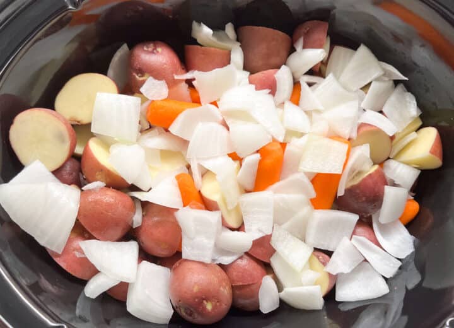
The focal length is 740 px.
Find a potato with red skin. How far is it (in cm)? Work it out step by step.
Position in the image: (200, 291)
Edges: (175, 263), (222, 318)
Size in the image = sqrt((222 - 175)**2 + (318 - 263)**2) = 72 px
Actual size ~ 4.5 cm
Depth = focal length * actual size / size in the image = 740 * 4.5 / 72 = 46.2 cm
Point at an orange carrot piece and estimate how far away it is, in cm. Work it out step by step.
Position in the image: (327, 184)
Edges: (318, 209), (345, 139)
Size in the image = sqrt((345 - 318)**2 + (209 - 139)**2) = 75 px
Actual size ~ 4.9 cm
Depth = focal length * actual size / size in the image = 740 * 4.9 / 75 = 48.3 cm
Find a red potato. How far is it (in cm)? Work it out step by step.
Position in the image: (42, 137)
Edges: (11, 125), (74, 150)
Size in the image = sqrt((74 - 11)**2 + (150 - 125)**2) = 68 px
Actual size ~ 4.3 cm
Depth = focal length * actual size / size in the image = 740 * 4.3 / 68 = 46.8 cm
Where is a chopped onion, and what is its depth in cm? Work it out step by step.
Position in the image: (151, 294)
Edges: (149, 262), (152, 322)
Size in the image = sqrt((152 - 149)**2 + (322 - 262)**2) = 60 px
Actual size ~ 3.8 cm
Depth = focal length * actual size / size in the image = 740 * 3.8 / 60 = 46.9 cm
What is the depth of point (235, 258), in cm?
48.0
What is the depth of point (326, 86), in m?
0.51
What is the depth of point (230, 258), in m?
0.48
